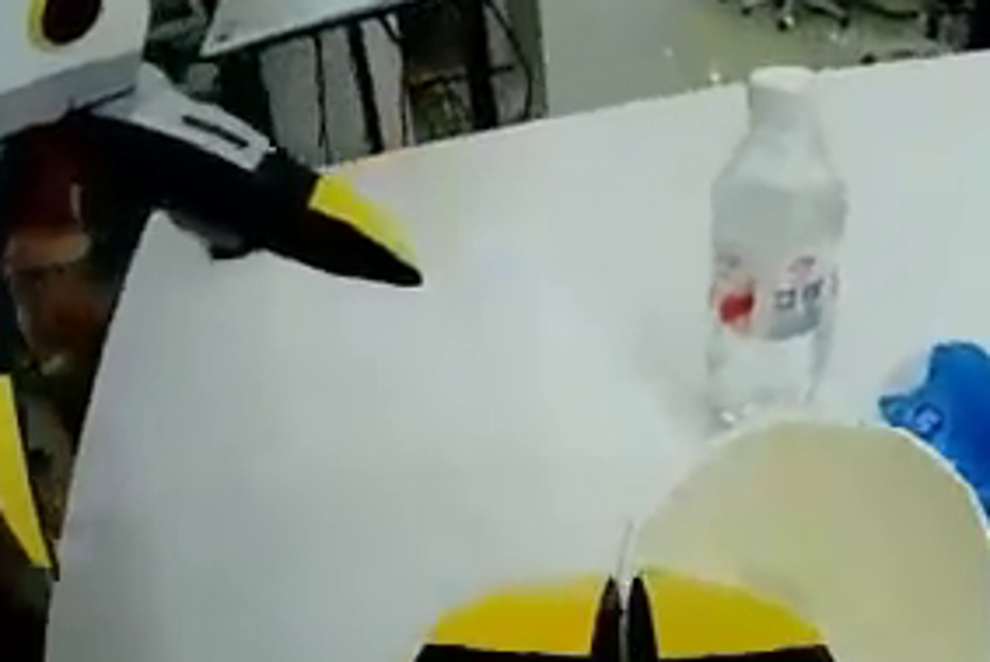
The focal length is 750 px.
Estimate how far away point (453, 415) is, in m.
0.40
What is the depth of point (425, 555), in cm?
31.8
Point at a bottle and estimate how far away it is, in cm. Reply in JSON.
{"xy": [778, 194], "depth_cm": 30.9}
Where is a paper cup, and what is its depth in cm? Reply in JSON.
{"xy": [841, 520], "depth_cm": 13.7}
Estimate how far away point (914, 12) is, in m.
3.22
